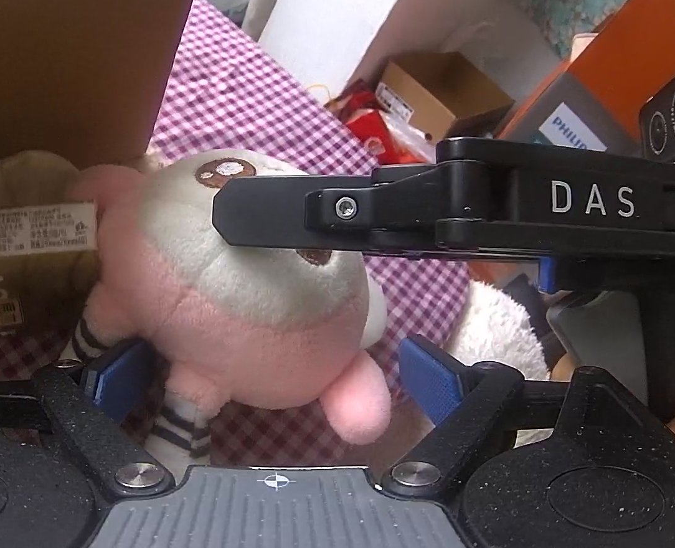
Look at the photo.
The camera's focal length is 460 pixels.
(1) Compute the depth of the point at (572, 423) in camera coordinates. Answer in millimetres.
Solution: Approx. 79 millimeters
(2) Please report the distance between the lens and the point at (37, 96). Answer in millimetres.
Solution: Approx. 115 millimeters
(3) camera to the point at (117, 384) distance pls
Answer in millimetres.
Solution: Approx. 103 millimeters
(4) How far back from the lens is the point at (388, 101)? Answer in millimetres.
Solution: Approx. 1009 millimeters
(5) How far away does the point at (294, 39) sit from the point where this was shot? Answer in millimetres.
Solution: Approx. 994 millimeters
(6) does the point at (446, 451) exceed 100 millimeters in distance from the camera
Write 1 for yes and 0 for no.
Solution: 0
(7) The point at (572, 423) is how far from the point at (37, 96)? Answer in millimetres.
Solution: Approx. 164 millimeters
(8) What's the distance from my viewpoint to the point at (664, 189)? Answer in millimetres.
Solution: Approx. 84 millimeters
